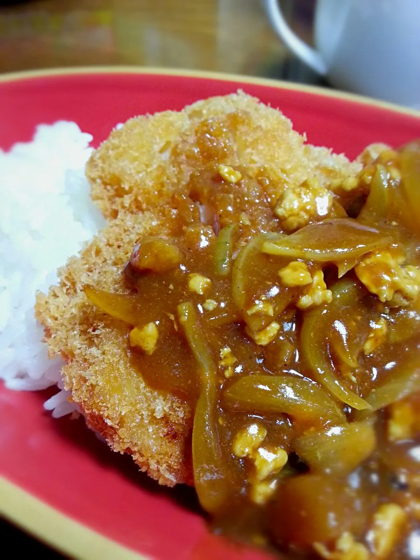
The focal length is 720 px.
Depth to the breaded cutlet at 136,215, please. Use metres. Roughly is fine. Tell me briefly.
The estimated depth of the breaded cutlet at 136,215 from the camera is 0.21 metres.
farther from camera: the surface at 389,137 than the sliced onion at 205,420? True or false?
True
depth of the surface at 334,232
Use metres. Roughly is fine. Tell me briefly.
The camera is separated from the surface at 334,232 by 0.18 metres.
